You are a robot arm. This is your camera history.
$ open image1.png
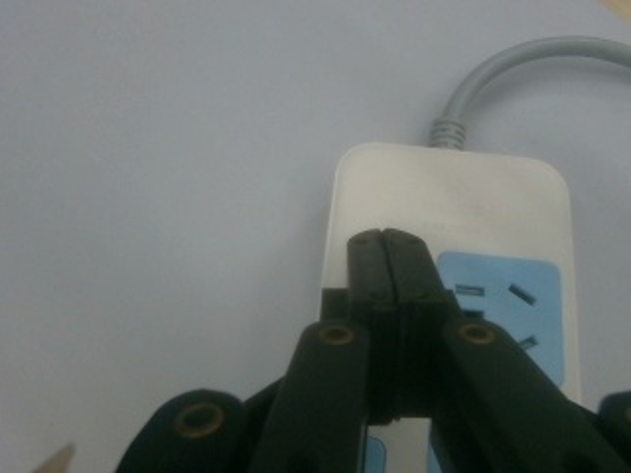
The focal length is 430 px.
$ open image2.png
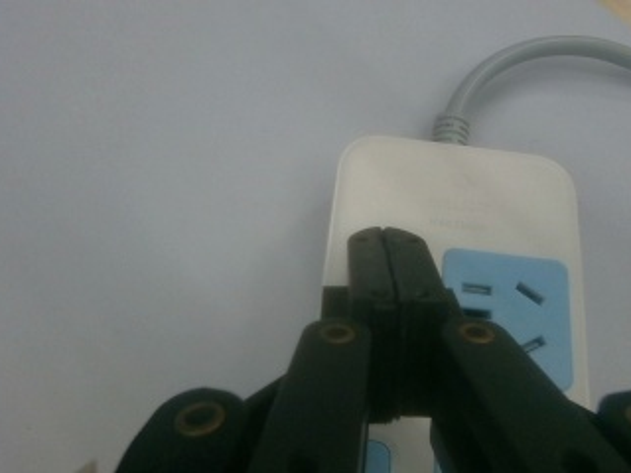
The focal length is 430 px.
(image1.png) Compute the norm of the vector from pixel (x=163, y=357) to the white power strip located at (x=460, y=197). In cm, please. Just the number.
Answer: 10.6
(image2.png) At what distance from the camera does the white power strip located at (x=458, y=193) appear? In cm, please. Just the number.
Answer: 12.1
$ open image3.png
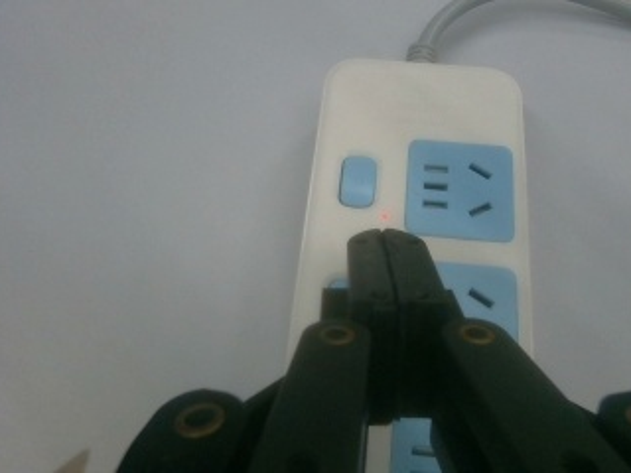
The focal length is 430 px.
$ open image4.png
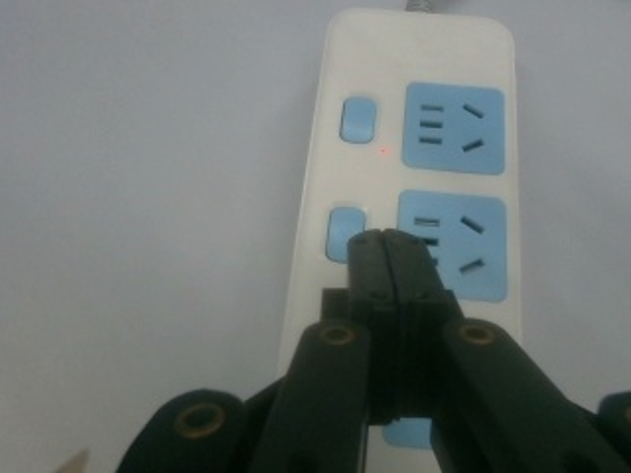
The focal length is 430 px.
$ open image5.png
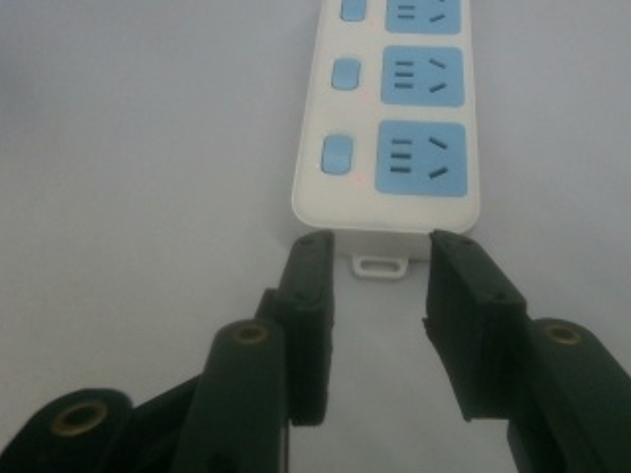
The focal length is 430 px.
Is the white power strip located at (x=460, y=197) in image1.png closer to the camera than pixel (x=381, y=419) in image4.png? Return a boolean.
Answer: false
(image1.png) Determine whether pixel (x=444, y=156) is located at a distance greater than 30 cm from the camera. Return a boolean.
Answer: false
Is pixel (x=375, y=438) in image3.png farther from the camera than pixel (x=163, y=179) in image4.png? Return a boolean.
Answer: false
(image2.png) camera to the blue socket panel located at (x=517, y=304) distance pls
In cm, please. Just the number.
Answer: 11.0
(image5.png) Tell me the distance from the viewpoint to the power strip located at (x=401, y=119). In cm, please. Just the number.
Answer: 17.2
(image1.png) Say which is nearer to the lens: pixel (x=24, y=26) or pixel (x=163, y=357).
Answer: pixel (x=163, y=357)
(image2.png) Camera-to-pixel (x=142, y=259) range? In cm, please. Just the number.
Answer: 14.4
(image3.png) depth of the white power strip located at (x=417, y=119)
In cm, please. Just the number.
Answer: 14.6
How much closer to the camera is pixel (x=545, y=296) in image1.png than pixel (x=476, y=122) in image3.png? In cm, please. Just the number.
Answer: 3.1
